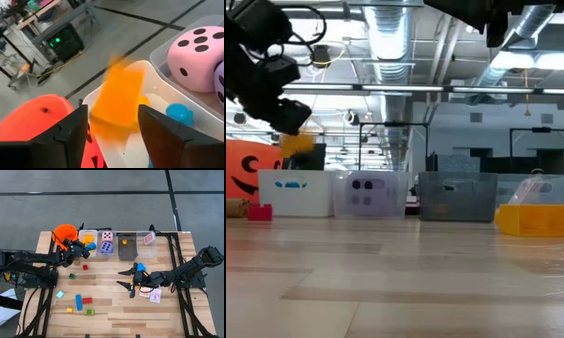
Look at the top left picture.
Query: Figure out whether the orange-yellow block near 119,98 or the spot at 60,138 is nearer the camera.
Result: spot at 60,138
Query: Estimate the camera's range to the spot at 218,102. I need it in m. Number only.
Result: 0.248
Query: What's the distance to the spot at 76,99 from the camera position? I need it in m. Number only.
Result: 1.840
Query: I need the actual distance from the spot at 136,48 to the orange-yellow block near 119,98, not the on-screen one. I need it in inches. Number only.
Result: 78.5
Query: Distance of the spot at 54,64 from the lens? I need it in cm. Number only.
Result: 285.2
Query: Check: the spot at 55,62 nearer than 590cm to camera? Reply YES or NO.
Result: YES
